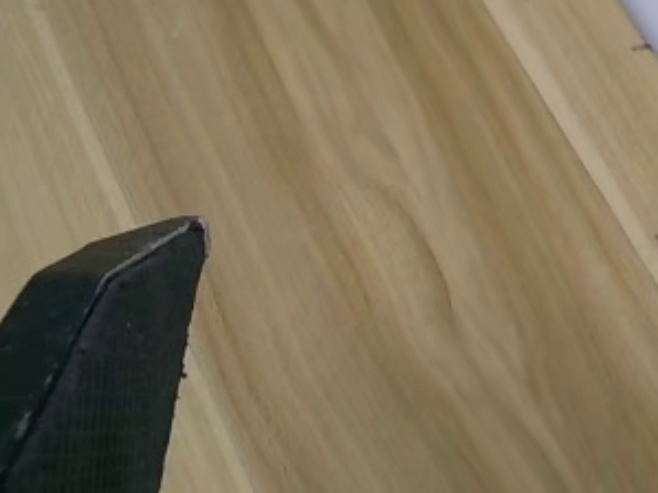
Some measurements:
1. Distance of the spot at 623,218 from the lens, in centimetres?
about 30.1 cm
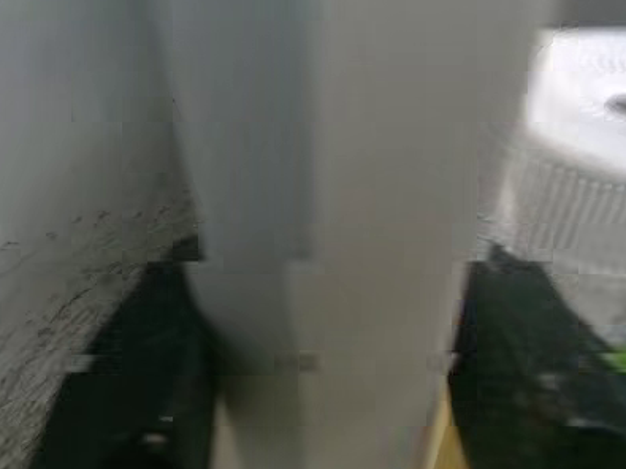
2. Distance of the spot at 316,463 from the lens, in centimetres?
about 8.3 cm
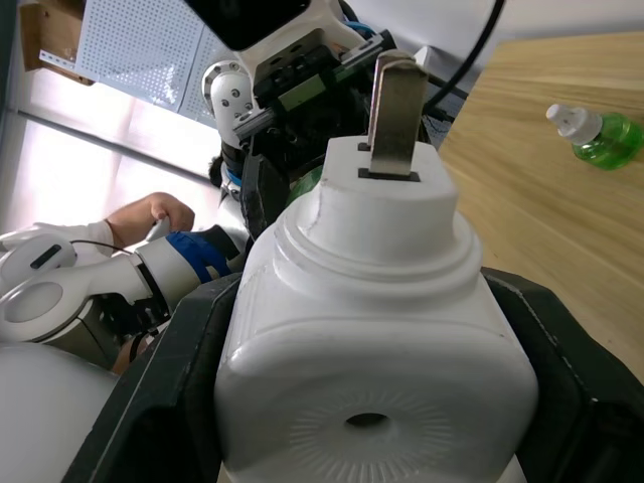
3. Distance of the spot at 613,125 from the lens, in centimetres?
about 32.8 cm
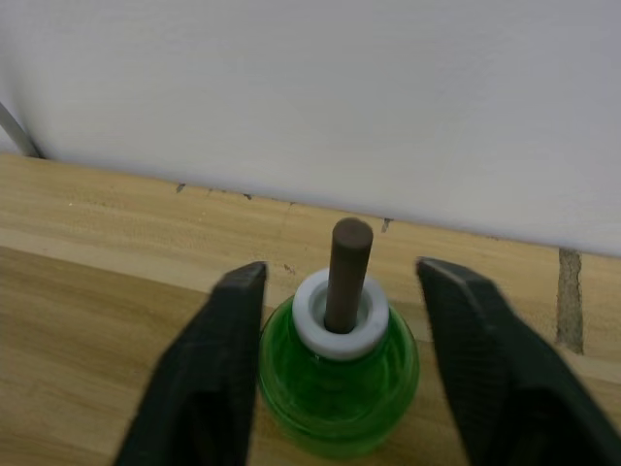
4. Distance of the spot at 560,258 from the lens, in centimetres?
about 17.8 cm
